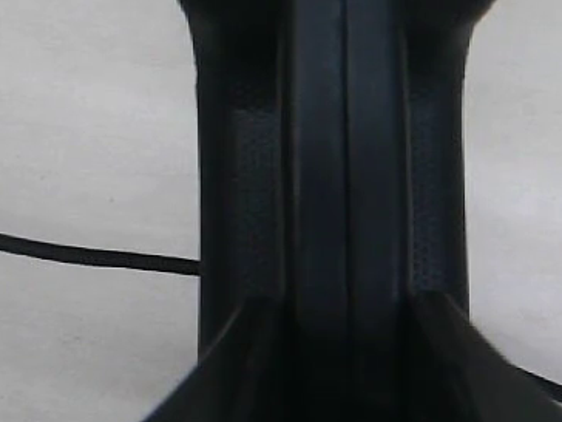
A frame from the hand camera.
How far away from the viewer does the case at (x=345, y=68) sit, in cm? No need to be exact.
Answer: Around 11 cm.
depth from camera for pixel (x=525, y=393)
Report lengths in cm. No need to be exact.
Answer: Depth: 8 cm.
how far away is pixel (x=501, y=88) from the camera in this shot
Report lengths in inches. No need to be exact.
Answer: Estimated at 13 in.
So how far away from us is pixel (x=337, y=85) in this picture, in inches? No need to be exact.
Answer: About 4 in.
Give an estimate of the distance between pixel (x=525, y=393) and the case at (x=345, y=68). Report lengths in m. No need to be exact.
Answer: Estimated: 0.05 m.
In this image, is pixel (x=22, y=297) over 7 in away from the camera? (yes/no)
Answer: yes
